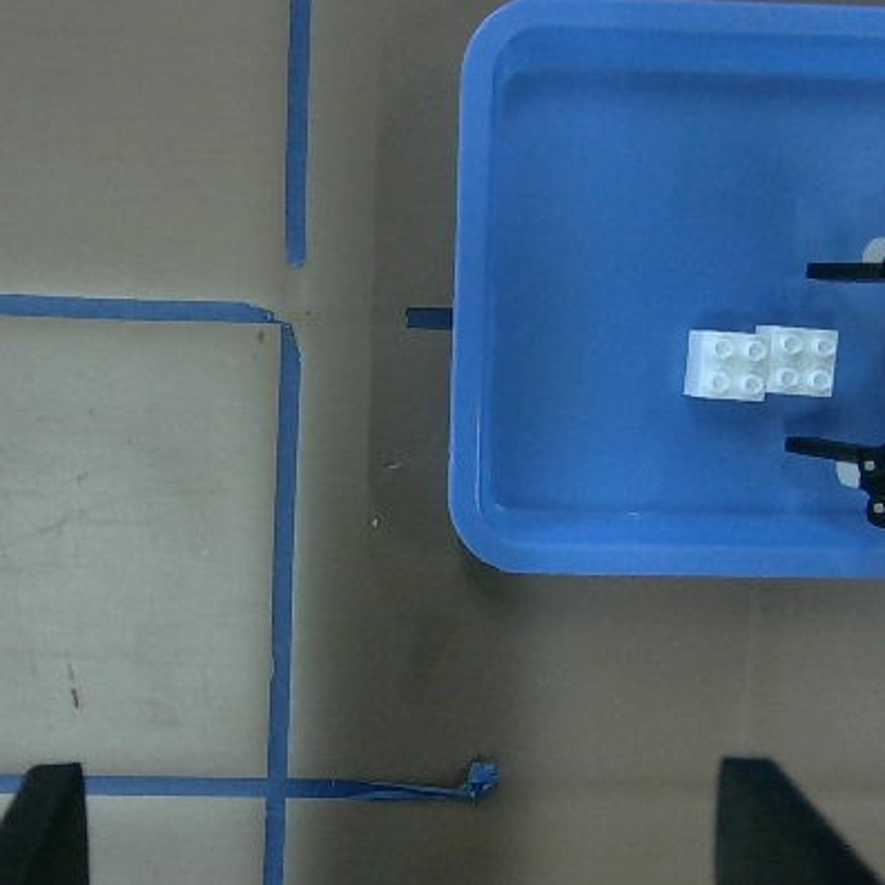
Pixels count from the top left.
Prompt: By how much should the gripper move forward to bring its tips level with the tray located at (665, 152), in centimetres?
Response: Approximately 36.3 centimetres.

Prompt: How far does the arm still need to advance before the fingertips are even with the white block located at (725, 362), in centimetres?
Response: That'd be 34.1 centimetres.

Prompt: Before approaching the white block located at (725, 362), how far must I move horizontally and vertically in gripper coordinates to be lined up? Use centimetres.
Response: It's 17.5 centimetres right and 3.8 centimetres up.

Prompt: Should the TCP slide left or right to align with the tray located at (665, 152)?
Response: Going by the photo, right.

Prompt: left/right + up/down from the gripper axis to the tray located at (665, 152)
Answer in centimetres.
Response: Move 15.0 centimetres right and 13.9 centimetres up.

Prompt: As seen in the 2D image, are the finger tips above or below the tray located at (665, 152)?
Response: In the 2D image, the finger tips are below the tray located at (665, 152).

